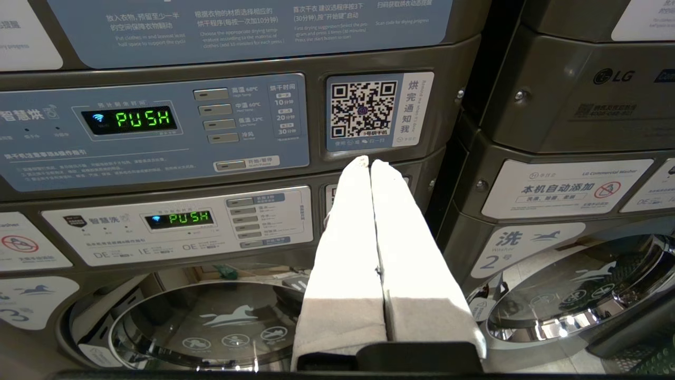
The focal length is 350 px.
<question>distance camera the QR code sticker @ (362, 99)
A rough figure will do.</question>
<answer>Estimated at 33 cm.</answer>
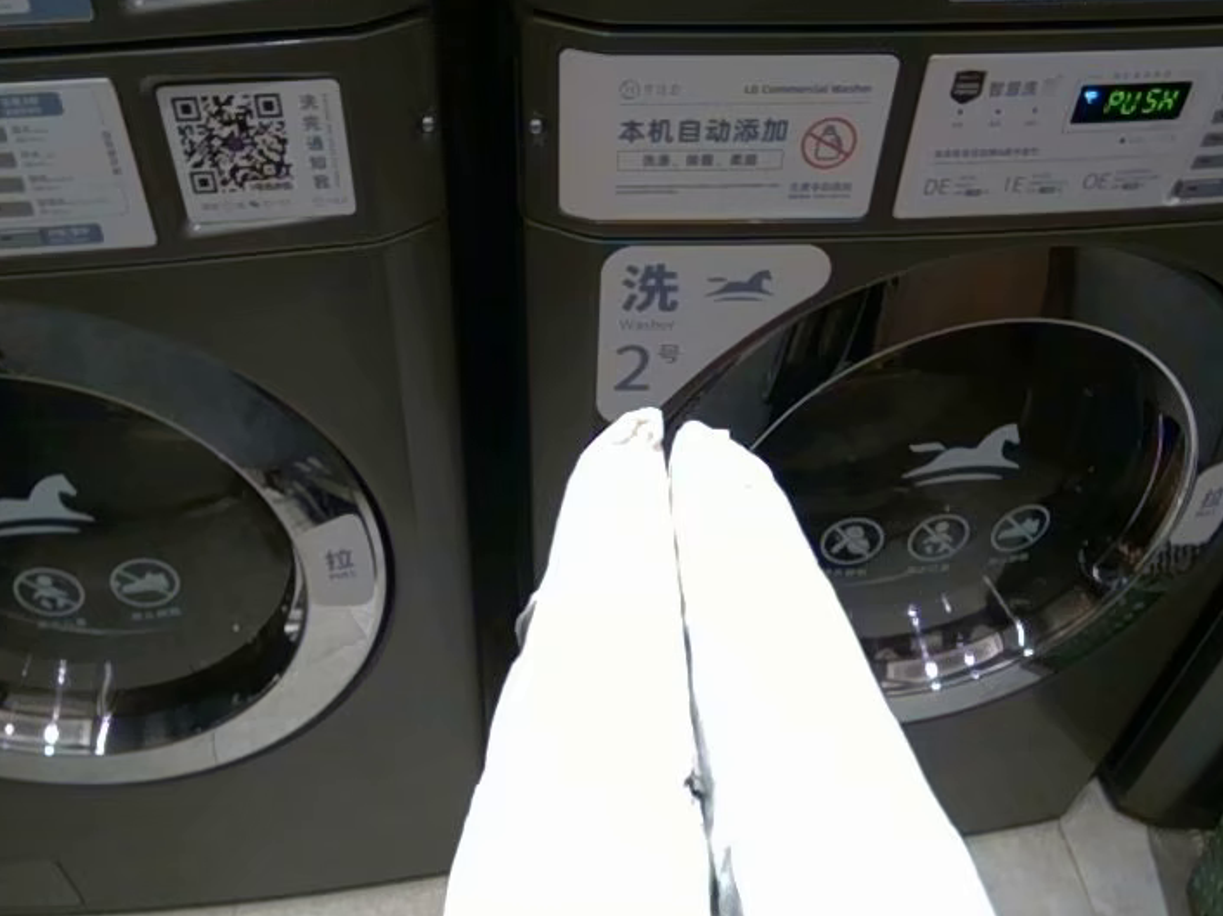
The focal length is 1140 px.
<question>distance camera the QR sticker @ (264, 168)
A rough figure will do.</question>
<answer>Estimated at 68 cm.</answer>
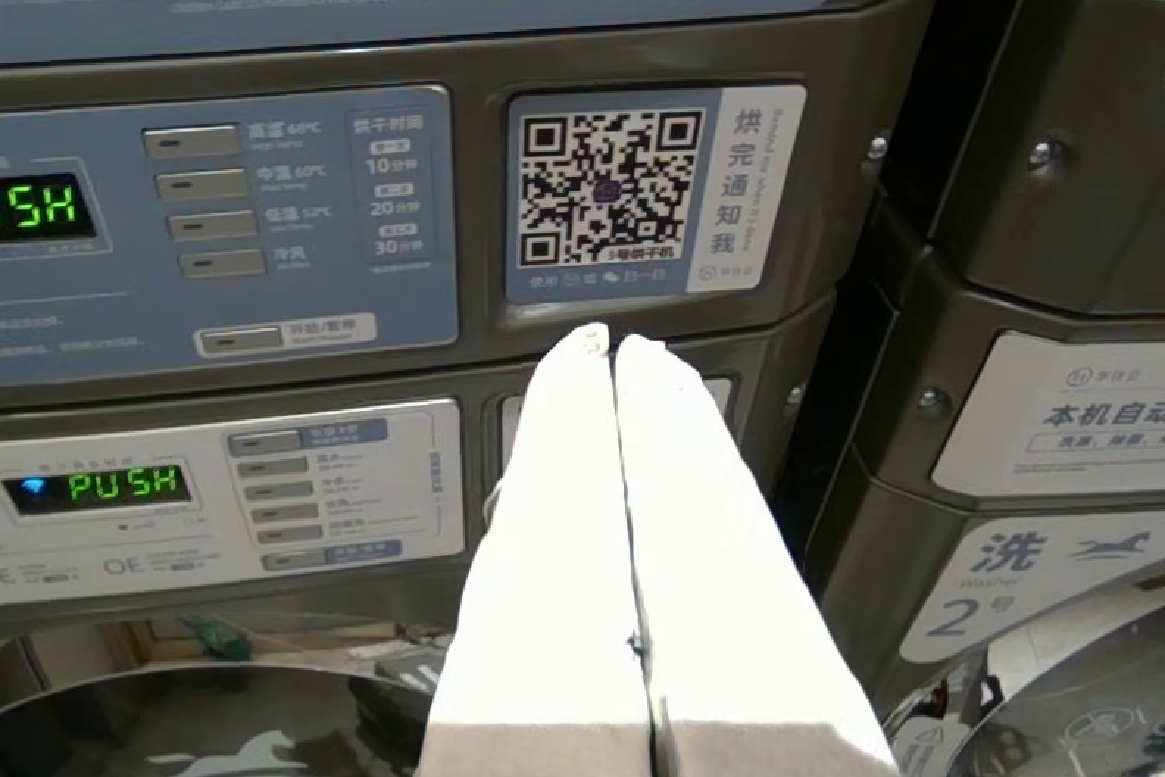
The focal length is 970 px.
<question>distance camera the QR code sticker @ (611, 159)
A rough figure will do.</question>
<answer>Estimated at 33 cm.</answer>
